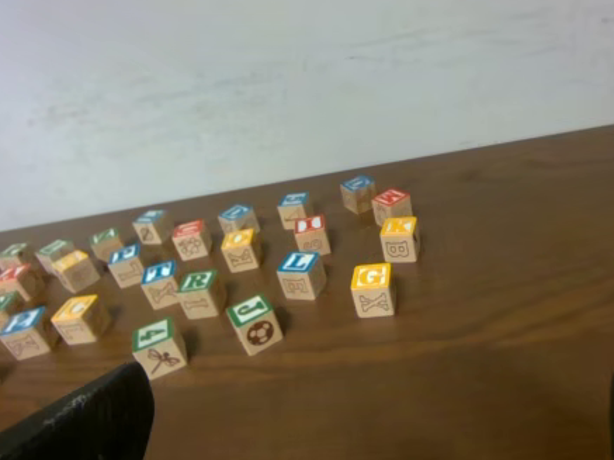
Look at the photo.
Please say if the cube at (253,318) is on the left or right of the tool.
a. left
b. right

a

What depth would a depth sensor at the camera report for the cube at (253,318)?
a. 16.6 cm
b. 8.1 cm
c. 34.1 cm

c

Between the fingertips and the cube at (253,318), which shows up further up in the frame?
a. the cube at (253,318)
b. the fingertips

a

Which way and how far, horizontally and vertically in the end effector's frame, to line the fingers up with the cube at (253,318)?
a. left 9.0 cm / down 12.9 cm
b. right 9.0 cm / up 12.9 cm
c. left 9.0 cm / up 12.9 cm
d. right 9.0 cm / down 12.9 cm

a

